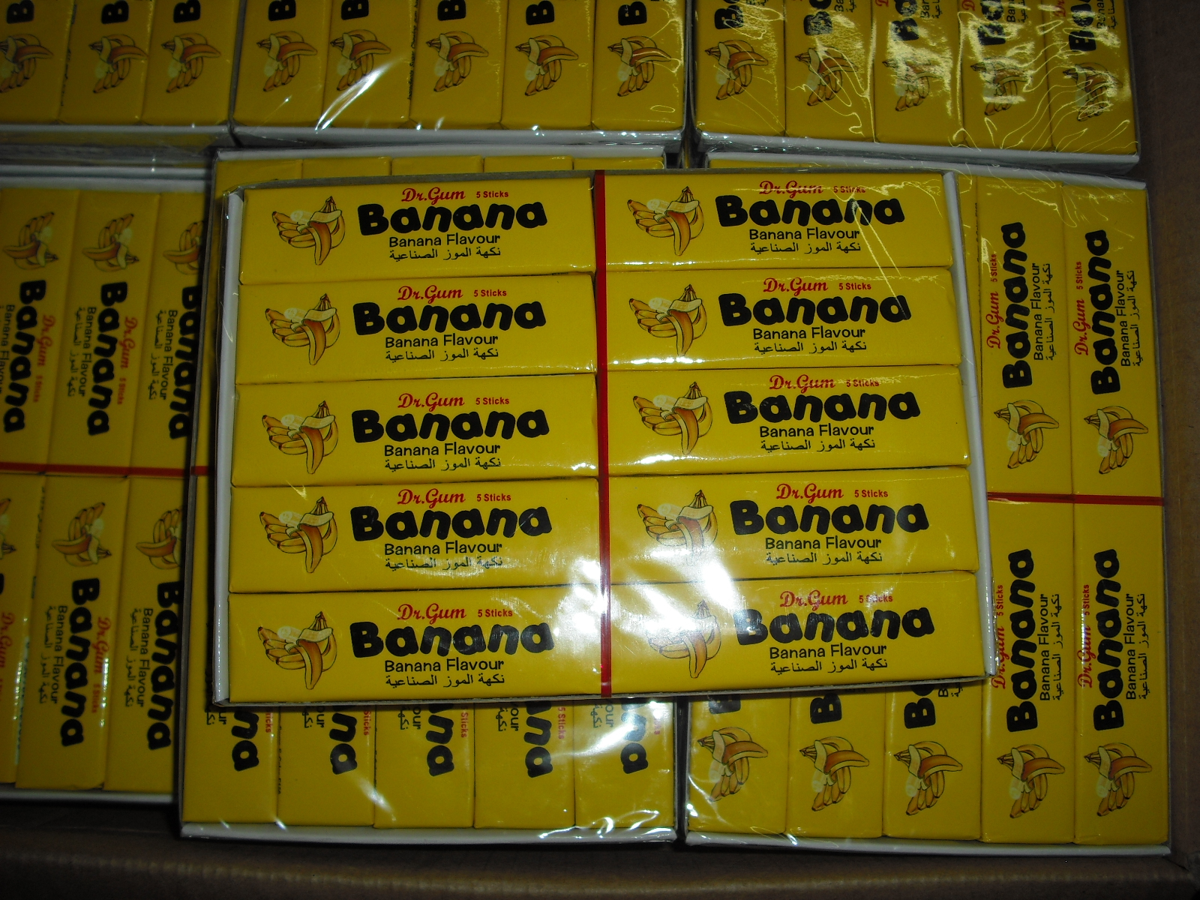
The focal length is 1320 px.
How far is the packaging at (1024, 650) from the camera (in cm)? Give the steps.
Endpoints: (1028, 502), (1026, 842)
Physical size ≈ 7.6 cm
Size in pixels = sqrt((1028 - 1026)^2 + (842 - 502)^2) = 340 px
Depth = focal length * physical size / size in pixels = 1320 * 7.6 / 340 = 29.5 cm
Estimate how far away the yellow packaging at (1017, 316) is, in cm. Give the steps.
Endpoints: (1019, 180), (1027, 494)
Physical size ≈ 7.3 cm
Size in pixels = sqrt((1027 - 1019)^2 + (494 - 180)^2) = 314 px
Depth = focal length * physical size / size in pixels = 1320 * 7.3 / 314 = 30.7 cm
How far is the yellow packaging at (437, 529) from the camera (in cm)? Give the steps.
Endpoints: (230, 541), (600, 531)
Physical size ≈ 7.5 cm
Size in pixels = sqrt((600 - 230)^2 + (541 - 531)^2) = 370 px
Depth = focal length * physical size / size in pixels = 1320 * 7.5 / 370 = 26.8 cm
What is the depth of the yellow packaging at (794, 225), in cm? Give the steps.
Endpoints: (602, 220), (947, 218)
Physical size ≈ 7.4 cm
Size in pixels = sqrt((947 - 602)^2 + (220 - 218)^2) = 345 px
Depth = focal length * physical size / size in pixels = 1320 * 7.4 / 345 = 28.3 cm
